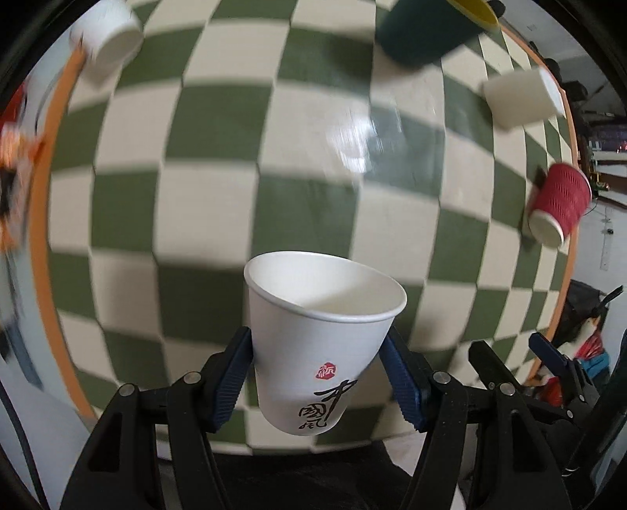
For the green-and-cream checked table at (220,165) and the white paper cup at (318,337), which is farther from the camera?
Probably the green-and-cream checked table.
Report the depth value at the surface at (226,364).
Roughly 8 centimetres from the viewpoint.
Tell me the distance from the camera to the surface at (496,244).
Close to 22 centimetres.
hey which is further back, the surface at (165,251) or the surface at (459,226)
Farther: the surface at (459,226)
Is the surface at (145,334) nearer than 30 centimetres to the camera or not?
Yes
What's the straight distance from the green-and-cream checked table at (220,165) over to the white paper cup at (318,337)?
Best guess: 15 centimetres.
